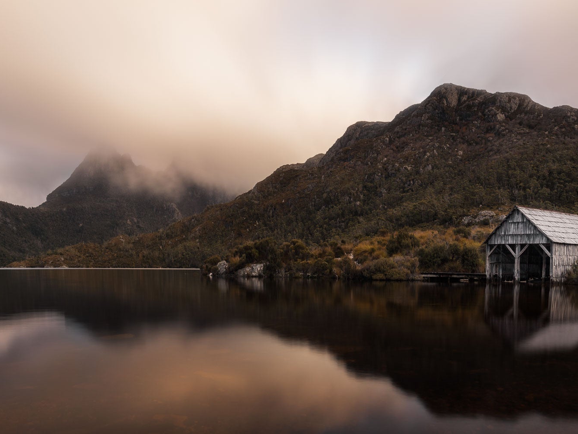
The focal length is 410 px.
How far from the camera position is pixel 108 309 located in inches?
1283

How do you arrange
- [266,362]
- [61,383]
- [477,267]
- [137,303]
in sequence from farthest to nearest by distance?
[477,267] → [137,303] → [266,362] → [61,383]

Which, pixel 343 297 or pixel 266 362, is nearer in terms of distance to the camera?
pixel 266 362

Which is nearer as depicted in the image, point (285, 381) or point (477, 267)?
point (285, 381)

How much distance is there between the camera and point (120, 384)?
42.8 feet

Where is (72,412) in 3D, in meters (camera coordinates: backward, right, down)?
(-10.41, -5.70, 5.15)

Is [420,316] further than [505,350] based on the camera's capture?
Yes

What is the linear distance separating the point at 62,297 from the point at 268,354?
114 ft

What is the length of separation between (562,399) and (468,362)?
3.99 meters

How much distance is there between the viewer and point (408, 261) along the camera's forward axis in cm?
6353

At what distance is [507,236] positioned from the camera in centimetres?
5351

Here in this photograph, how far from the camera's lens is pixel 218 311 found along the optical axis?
31441 mm

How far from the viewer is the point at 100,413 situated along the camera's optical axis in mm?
10396

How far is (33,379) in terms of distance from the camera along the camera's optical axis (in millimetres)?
13610

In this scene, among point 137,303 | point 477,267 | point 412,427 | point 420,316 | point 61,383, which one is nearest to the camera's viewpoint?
point 412,427

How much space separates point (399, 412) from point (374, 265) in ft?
177

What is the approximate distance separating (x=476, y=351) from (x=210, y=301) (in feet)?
87.4

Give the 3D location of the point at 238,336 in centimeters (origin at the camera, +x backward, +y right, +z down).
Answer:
(-2182, -276, 643)

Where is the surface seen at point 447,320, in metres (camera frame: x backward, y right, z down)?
(-25.04, 9.39, 6.21)

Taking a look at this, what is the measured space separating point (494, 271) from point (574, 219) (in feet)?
39.2

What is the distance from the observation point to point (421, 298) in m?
37.0

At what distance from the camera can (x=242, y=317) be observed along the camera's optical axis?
93.1 ft

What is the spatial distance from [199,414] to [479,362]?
35.0ft
